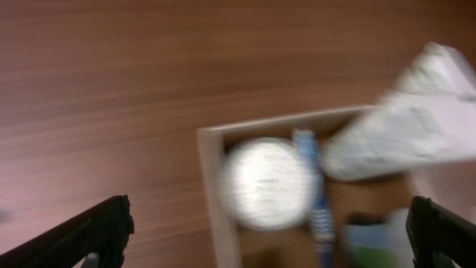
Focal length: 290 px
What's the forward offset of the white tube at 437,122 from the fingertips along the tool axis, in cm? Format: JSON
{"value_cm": 10.2}
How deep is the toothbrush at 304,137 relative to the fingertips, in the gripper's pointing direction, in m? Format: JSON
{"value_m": 0.190}
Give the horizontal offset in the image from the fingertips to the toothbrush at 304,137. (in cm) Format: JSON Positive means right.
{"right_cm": 3.6}
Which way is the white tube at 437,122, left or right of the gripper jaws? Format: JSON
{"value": "right"}
